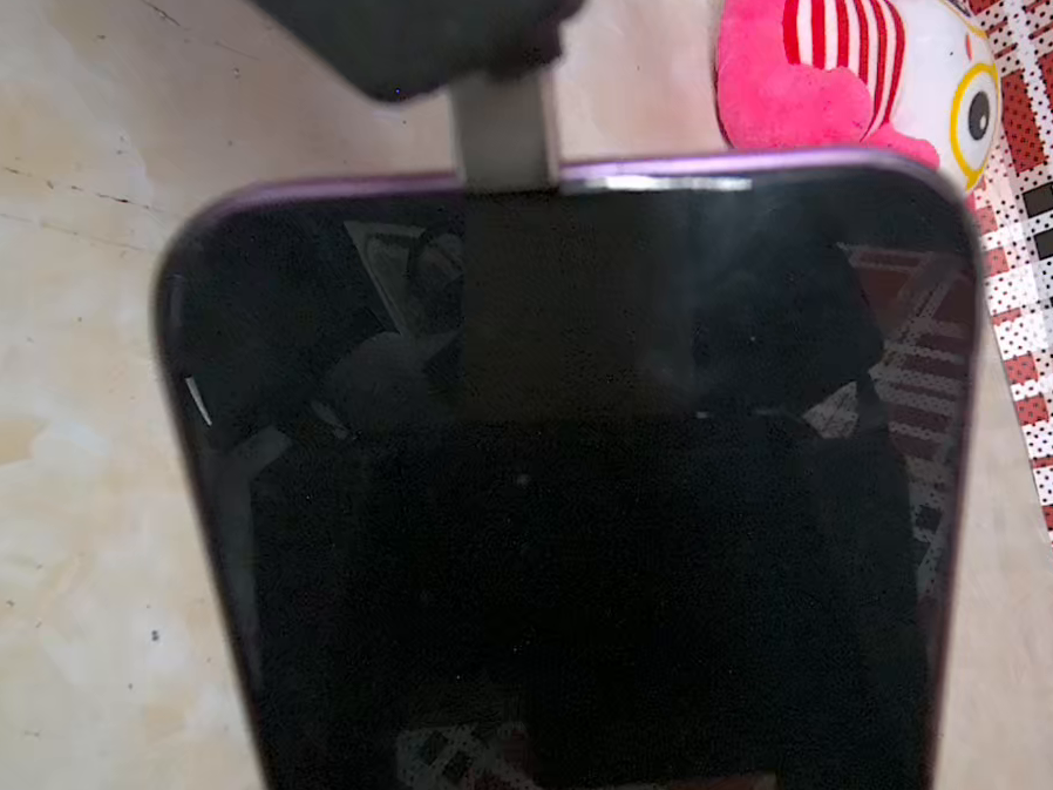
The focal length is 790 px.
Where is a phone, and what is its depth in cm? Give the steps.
Pixel: (569, 431)
Edges: (237, 663), (943, 647)
Size in pixels = √((943 − 237)² + (663 − 647)²) = 706 px
Physical size ≈ 7.2 cm
Depth = focal length × physical size ÷ size in pixels = 790 × 7.2 ÷ 706 = 8.1 cm
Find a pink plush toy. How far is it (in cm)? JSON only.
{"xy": [850, 59], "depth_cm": 36.9}
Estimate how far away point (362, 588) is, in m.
0.078
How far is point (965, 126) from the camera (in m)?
0.408
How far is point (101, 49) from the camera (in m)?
0.226
